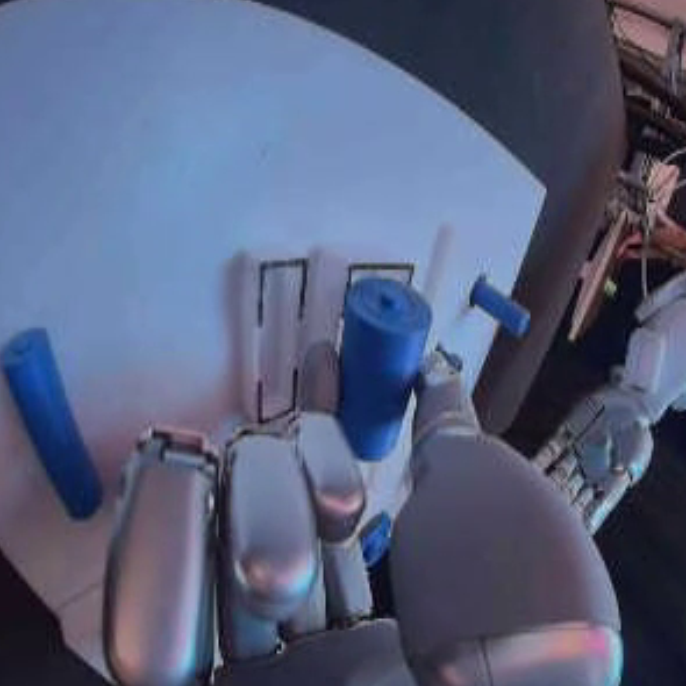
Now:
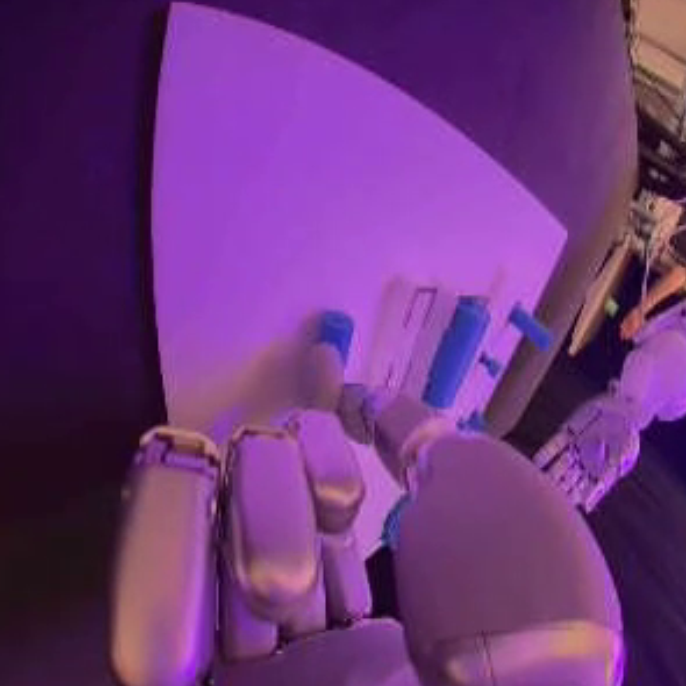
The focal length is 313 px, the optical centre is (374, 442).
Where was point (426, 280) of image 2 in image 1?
[304, 253]
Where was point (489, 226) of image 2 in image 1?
[409, 168]
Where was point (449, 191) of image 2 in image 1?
[315, 116]
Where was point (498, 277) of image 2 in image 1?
[440, 244]
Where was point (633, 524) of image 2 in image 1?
[644, 513]
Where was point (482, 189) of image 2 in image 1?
[383, 112]
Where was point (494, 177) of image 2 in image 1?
[402, 95]
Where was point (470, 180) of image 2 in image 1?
[355, 97]
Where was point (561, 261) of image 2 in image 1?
[542, 227]
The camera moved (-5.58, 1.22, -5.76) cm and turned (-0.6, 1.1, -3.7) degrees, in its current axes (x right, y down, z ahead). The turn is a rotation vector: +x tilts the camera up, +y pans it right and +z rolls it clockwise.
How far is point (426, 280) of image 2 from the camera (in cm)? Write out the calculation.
In image 1: (304, 253)
Lens distortion: too large to triangulate
Depth ~ 16.9 cm
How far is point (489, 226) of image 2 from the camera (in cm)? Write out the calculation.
In image 1: (409, 168)
Lens distortion: too large to triangulate
Depth ~ 18.2 cm
